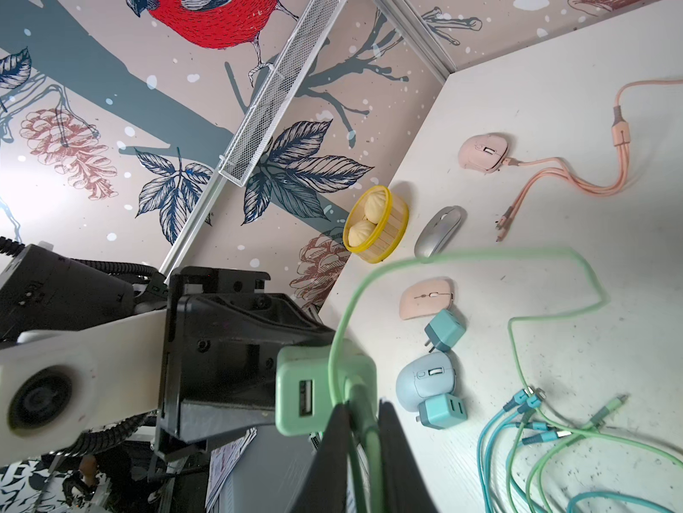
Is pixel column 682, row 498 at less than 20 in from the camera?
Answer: yes
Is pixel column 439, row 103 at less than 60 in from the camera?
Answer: yes
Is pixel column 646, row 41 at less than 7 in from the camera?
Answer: no
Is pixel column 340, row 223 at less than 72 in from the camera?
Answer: yes
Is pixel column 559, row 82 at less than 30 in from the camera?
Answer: yes
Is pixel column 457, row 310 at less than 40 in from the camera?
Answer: yes
